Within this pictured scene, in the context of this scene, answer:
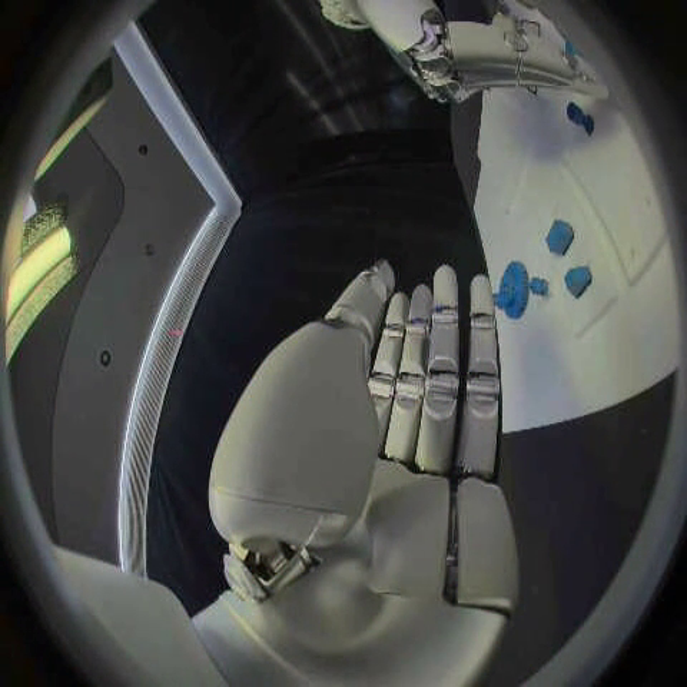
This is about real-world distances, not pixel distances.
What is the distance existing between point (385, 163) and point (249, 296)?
3.317ft

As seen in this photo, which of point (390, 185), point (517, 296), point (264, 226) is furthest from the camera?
point (264, 226)

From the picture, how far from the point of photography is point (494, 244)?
253mm

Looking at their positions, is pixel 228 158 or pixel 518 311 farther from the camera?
pixel 228 158

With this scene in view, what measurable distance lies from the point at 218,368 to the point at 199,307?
60.7cm

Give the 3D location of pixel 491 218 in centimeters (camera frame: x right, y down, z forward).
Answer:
(25.5, -17.6, 25.2)

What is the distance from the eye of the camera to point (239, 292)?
1054 mm

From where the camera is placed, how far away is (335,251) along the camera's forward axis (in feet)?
2.83

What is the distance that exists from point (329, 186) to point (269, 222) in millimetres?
463

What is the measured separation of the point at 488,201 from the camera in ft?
0.83

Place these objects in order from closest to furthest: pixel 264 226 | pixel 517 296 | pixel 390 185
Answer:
pixel 517 296 → pixel 390 185 → pixel 264 226

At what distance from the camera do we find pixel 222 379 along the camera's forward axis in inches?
34.61

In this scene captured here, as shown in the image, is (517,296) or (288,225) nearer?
(517,296)

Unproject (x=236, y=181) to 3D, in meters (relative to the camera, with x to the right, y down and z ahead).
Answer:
(-1.013, -1.229, 1.414)

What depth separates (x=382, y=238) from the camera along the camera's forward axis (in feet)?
2.58

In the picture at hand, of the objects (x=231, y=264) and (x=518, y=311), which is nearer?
(x=518, y=311)

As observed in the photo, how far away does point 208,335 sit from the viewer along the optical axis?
3.463 feet

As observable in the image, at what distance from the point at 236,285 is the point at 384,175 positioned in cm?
103.3

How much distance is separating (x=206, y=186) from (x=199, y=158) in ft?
0.80

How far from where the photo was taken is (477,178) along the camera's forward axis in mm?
293

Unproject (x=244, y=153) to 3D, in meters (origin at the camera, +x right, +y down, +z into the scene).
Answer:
(-0.833, -1.262, 1.184)

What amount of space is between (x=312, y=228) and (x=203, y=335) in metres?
0.88

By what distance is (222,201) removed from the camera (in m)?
1.37
